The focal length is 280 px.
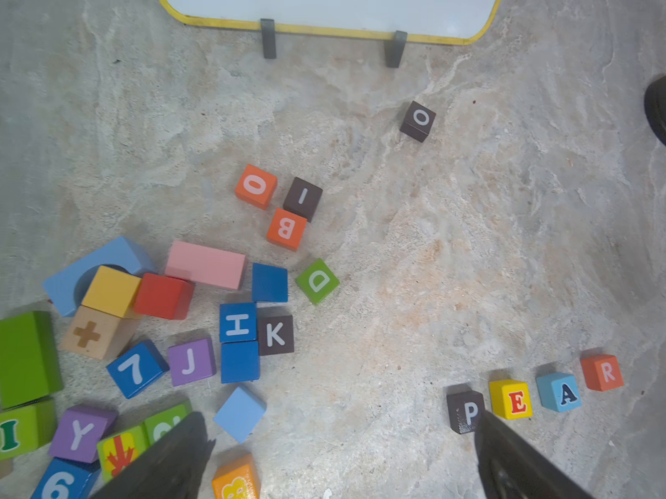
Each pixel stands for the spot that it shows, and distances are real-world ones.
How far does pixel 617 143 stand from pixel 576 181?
0.316ft

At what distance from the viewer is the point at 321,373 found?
0.807 ft

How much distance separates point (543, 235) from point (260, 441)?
35.6 cm

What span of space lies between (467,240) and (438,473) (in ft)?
0.697

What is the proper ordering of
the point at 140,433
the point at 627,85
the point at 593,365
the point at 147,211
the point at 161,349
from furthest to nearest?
the point at 627,85
the point at 593,365
the point at 147,211
the point at 161,349
the point at 140,433

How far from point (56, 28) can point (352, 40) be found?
0.916 ft

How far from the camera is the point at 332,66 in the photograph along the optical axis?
313 mm

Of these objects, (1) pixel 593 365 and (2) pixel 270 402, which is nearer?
(2) pixel 270 402

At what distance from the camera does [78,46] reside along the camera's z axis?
27.2 cm

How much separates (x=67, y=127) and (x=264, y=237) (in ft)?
0.630

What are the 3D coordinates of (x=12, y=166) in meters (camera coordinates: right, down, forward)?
(-0.267, -0.065, 0.246)

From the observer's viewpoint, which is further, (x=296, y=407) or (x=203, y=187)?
(x=203, y=187)

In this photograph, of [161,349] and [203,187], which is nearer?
[161,349]

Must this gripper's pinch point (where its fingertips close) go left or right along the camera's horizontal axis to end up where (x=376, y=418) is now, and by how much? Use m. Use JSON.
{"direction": "right", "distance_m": 0.035}

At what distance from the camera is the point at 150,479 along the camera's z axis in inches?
2.64

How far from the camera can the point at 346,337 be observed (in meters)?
0.256

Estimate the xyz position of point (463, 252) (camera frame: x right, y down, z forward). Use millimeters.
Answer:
(139, 4, 293)

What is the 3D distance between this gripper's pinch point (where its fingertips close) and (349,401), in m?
0.169

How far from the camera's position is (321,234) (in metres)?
0.274

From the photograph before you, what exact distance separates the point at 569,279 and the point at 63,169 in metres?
0.513

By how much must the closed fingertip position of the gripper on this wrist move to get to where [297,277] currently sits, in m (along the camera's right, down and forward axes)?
(-0.035, -0.031, 0.154)

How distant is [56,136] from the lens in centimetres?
25.6

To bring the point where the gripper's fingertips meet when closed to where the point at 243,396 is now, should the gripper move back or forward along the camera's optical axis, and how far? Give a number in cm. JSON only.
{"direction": "forward", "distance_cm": 12.8}

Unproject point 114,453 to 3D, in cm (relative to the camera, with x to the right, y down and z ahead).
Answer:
(-15.4, 13.5, 19.6)

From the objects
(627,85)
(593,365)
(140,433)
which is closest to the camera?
(140,433)

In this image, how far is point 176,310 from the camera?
0.219m

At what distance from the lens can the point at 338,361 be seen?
0.822ft
